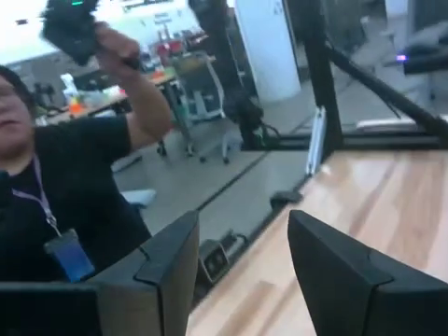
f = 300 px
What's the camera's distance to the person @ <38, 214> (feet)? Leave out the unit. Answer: 1.8
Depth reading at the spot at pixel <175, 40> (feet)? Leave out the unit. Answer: 13.9
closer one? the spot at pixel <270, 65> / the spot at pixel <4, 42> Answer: spot at pixel <4, 42>
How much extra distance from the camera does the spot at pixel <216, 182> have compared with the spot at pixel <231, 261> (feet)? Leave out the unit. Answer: 7.4
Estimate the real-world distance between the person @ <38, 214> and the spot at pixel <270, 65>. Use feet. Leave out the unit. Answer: 12.5
